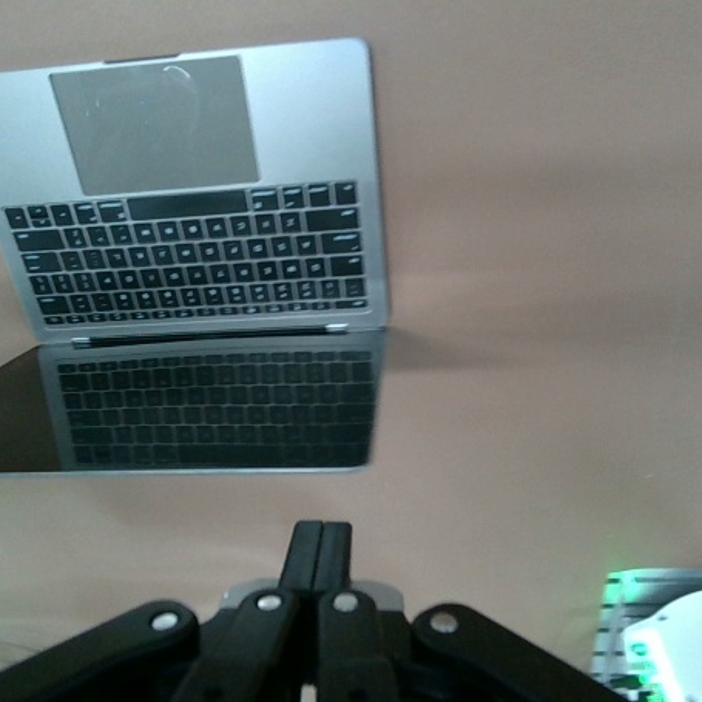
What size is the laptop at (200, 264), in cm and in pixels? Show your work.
Physical size ~ 30.3 cm
Edges: (14, 282), (382, 247)
Size in pixels = sqrt((382 - 14)**2 + (282 - 247)**2) = 370 px
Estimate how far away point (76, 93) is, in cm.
41.3
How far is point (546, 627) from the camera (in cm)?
64.4
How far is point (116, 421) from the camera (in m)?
0.36
